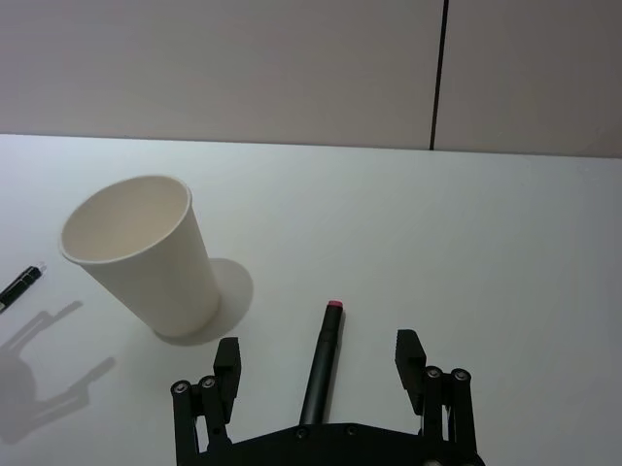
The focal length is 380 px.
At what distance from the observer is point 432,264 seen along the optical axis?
1.124 feet

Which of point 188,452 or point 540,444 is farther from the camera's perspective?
point 540,444

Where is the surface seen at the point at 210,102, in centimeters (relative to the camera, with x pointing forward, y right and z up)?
(48.3, -12.3, 16.6)

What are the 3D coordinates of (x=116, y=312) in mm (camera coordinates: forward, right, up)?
(353, -178, -73)

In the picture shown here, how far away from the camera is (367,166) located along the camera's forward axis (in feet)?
1.477

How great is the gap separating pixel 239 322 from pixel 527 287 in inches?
9.51

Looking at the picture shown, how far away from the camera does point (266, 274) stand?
359mm

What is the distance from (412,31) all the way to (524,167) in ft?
0.618

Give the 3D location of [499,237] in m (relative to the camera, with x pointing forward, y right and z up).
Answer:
(0.354, 0.177, -0.004)

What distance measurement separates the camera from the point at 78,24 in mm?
442

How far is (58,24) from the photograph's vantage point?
447 mm

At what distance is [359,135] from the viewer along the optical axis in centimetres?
46.7

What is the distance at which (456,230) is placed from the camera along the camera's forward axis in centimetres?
36.6

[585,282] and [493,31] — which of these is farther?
[493,31]

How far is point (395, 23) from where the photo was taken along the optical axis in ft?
1.204

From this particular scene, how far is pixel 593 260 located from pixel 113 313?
1.401ft

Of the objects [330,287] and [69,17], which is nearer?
[330,287]

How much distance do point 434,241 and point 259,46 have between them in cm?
27.8

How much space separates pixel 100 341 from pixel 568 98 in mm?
495

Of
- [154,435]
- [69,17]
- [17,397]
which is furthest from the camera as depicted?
[69,17]

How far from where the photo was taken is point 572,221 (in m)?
0.354

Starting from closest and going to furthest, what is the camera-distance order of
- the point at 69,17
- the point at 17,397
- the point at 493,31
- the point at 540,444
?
the point at 540,444
the point at 17,397
the point at 493,31
the point at 69,17

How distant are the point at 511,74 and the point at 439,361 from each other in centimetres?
28.6
